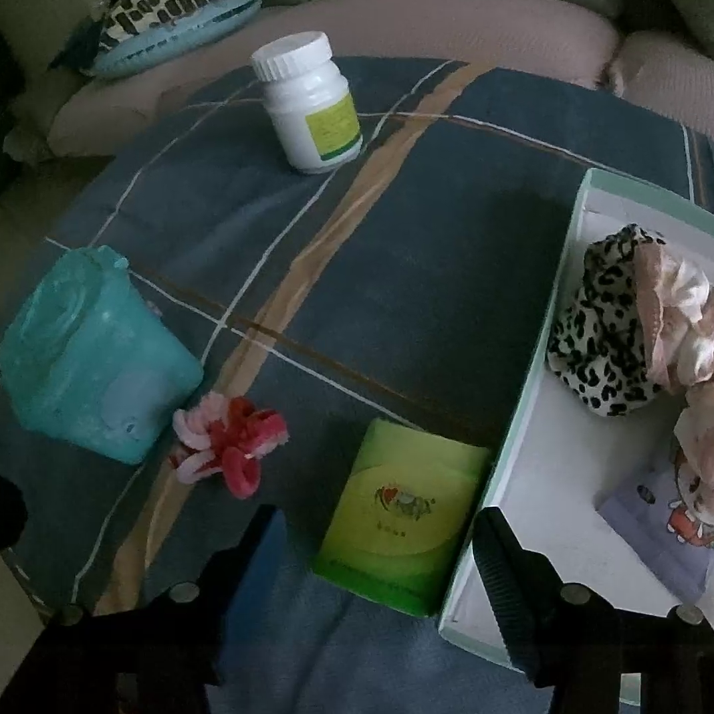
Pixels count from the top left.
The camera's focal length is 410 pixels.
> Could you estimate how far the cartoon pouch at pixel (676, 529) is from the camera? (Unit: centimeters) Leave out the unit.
12
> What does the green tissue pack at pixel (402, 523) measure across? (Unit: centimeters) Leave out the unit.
4
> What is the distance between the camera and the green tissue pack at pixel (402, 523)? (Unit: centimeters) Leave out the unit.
13
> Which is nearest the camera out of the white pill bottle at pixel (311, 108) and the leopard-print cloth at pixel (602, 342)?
leopard-print cloth
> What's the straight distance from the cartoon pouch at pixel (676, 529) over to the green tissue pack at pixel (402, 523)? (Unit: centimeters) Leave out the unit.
11
